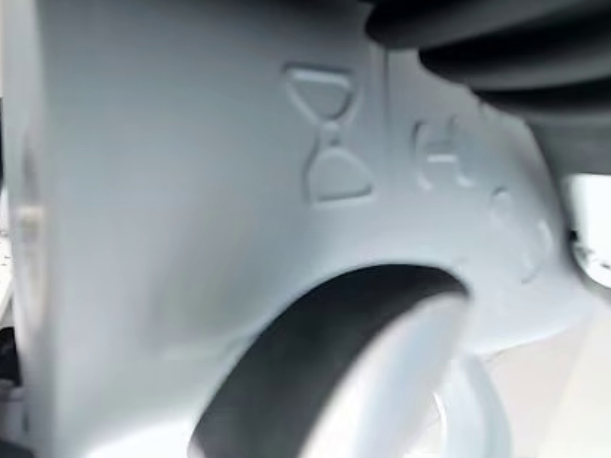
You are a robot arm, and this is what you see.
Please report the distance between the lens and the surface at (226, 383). about 6.0 cm
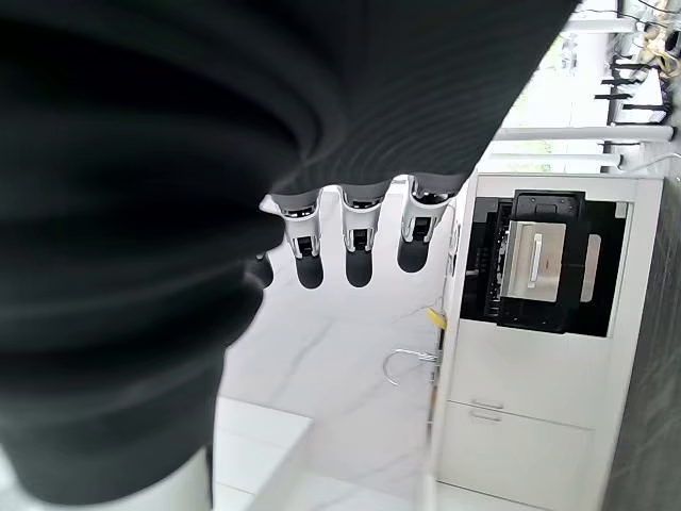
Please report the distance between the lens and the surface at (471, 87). about 7.2 cm
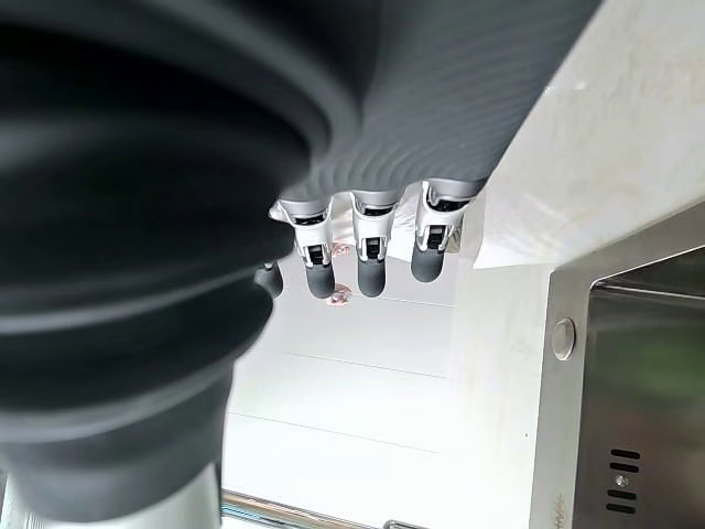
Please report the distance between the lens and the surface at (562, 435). about 29.3 cm
